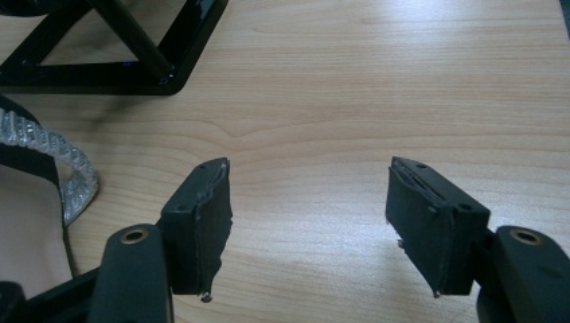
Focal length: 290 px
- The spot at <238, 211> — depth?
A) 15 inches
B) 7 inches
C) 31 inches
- B) 7 inches
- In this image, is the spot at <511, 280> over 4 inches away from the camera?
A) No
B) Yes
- A) No
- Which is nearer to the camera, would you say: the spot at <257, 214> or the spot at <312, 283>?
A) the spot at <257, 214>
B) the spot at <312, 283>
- B) the spot at <312, 283>
